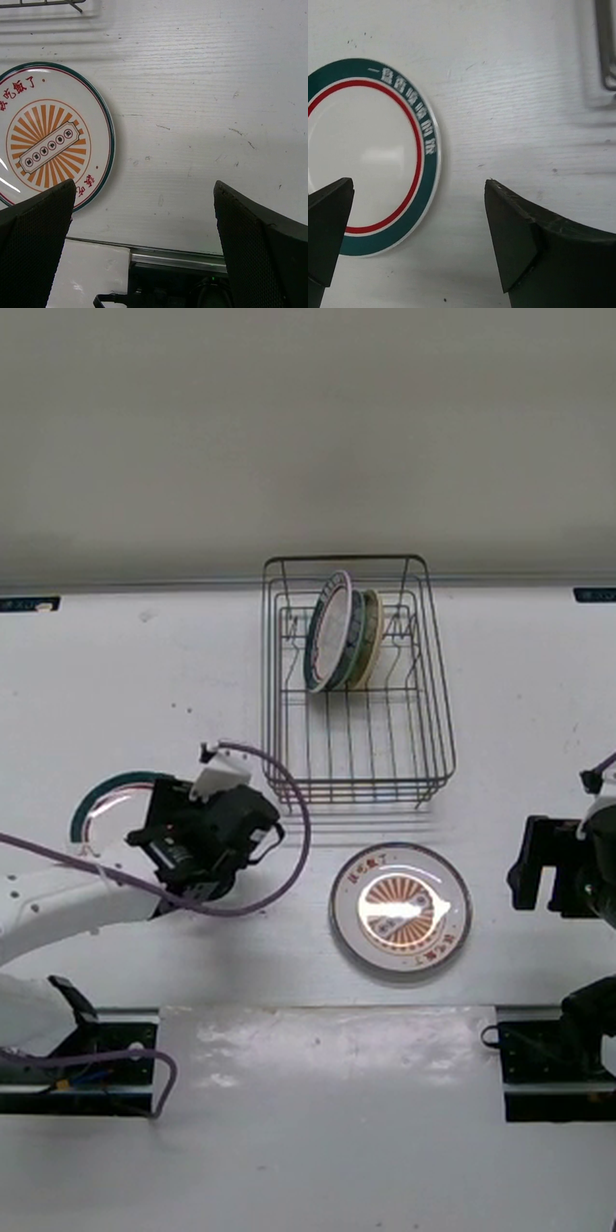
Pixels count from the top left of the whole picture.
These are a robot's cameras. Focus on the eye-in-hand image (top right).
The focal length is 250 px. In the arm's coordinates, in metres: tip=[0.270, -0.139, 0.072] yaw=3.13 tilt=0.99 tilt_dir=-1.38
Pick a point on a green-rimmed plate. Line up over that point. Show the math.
Green-rimmed plate: at (358, 151)
Going straight down, the gripper lands at: (439, 182)
Error right in the picture ≈ -0.083 m
Error up in the picture ≈ 0.027 m
Picture right, in the arm's axes = (cos(yaw), sin(yaw)) = (cos(3.13), sin(3.13)) = (-1.000, 0.012)
Picture up, in the arm's axes = (-sin(yaw), cos(yaw)) = (-0.012, -1.000)
Move = error right * picture right + error up * picture up = -0.083 * (-1.000, 0.012) + 0.027 * (-0.012, -1.000) = (0.083, -0.028) m
Goal = tip + move = (0.270, -0.139) + (0.083, -0.028) = (0.353, -0.167) m
Length of the move = sqrt(0.083^2 + (-0.028)^2) = 0.088 m
Lined up to begin with (within 0.02 m)? 0.088 >= 0.02, so no
